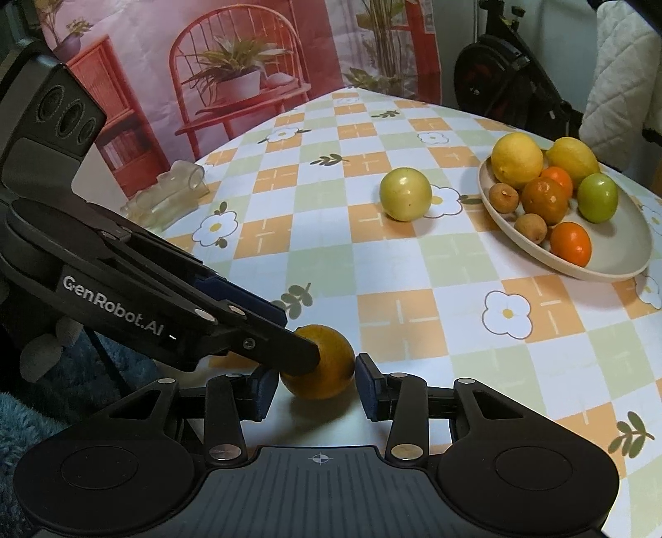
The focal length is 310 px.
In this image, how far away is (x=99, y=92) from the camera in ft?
2.04

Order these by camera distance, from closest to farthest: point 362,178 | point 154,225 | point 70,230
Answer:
1. point 70,230
2. point 362,178
3. point 154,225

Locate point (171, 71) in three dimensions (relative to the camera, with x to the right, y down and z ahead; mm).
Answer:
(-446, -662, 684)

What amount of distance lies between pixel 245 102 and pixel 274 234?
805 mm

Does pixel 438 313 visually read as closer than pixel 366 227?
Yes

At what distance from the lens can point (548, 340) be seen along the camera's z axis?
0.538 ft

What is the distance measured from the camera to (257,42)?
705 millimetres

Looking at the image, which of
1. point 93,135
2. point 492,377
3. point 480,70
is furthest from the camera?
point 480,70

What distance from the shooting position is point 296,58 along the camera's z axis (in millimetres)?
778

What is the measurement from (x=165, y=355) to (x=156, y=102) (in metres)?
1.00

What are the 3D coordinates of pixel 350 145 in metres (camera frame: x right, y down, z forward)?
(0.043, -0.193, 0.382)

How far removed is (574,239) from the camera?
0.17 m

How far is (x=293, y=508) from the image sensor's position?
0.04 meters

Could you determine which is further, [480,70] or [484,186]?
[480,70]

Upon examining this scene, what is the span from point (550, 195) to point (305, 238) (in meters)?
0.22

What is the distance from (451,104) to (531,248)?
1.43m

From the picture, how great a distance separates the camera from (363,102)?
49.7 cm

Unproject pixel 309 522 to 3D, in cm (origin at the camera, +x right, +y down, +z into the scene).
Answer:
(-0.1, 3.6, 3.8)

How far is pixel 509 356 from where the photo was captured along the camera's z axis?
16.7cm

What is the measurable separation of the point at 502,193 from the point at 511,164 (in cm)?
4.0

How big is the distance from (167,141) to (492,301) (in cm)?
102.7

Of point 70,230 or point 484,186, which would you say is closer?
point 70,230

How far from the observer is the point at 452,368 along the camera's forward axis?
0.571 ft
